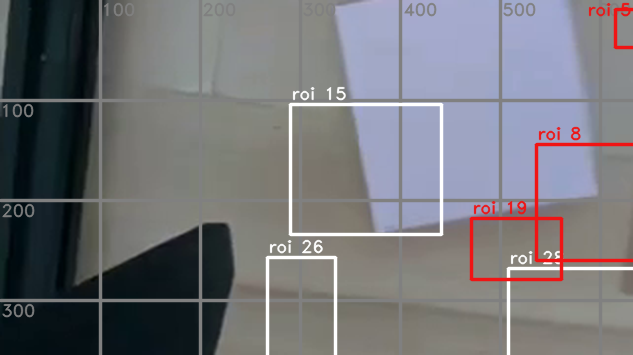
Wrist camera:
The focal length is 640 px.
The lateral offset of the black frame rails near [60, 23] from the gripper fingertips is 0.117 metres to the left.
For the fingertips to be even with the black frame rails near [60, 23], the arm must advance 0.104 metres.
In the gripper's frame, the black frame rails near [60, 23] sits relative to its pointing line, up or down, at 0.025 metres up.
